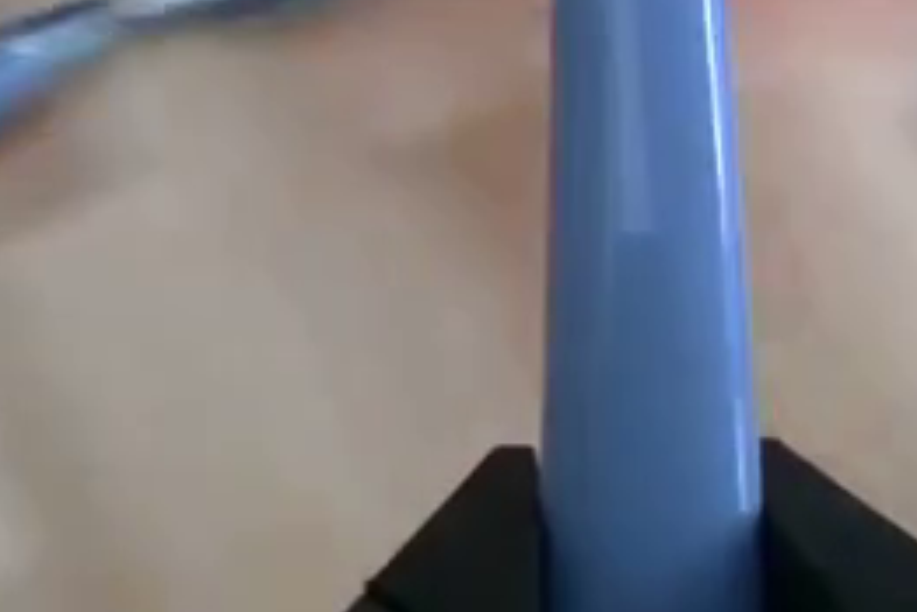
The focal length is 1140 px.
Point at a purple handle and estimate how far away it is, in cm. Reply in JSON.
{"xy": [652, 480], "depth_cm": 8.6}
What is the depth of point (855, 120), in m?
0.226
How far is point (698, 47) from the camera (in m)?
0.100
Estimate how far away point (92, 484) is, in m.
0.190
